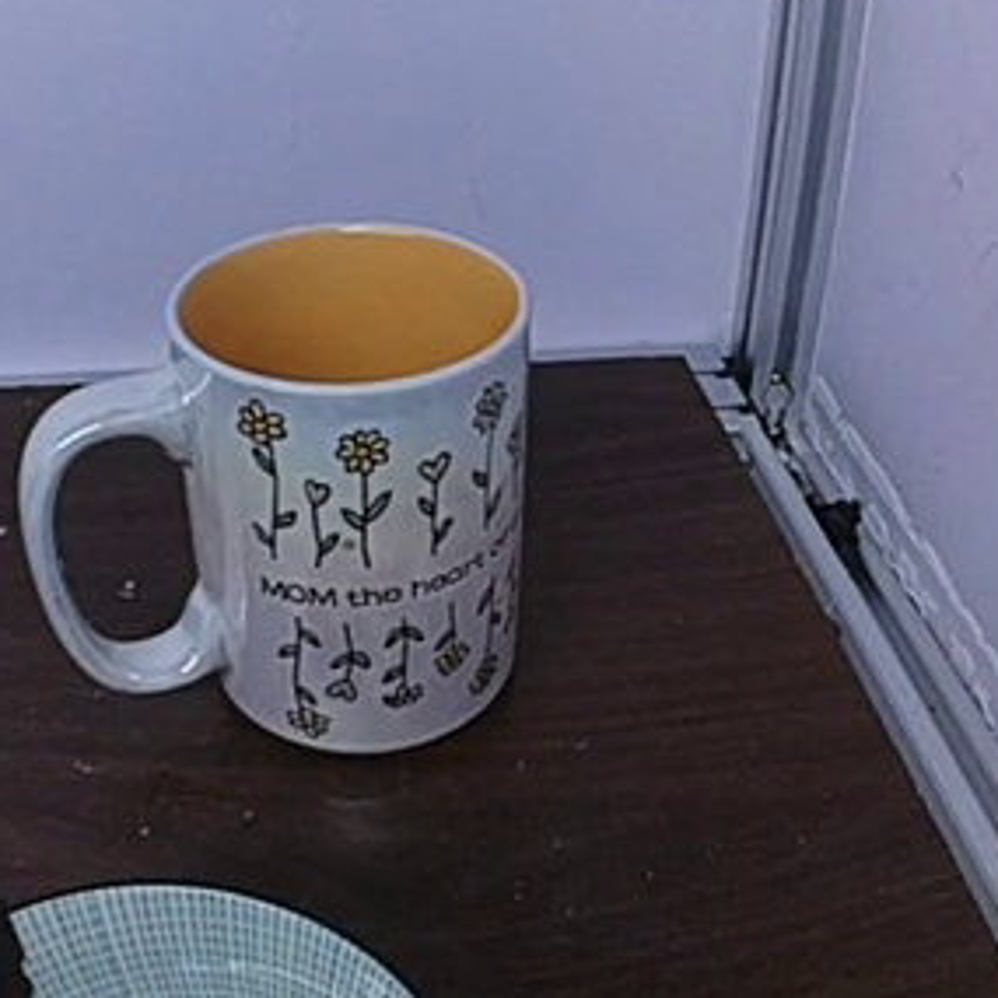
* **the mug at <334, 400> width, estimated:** 11.8cm
